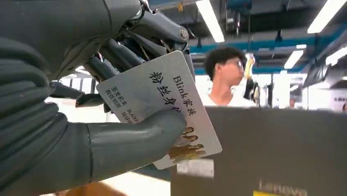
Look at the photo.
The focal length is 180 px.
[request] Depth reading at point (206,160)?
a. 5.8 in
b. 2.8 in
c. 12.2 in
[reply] c. 12.2 in
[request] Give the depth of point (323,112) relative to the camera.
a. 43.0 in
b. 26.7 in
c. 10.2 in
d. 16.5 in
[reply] c. 10.2 in
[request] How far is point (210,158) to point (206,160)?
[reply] 0.3 in
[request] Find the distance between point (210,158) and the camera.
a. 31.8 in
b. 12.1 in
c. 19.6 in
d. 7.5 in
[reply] b. 12.1 in
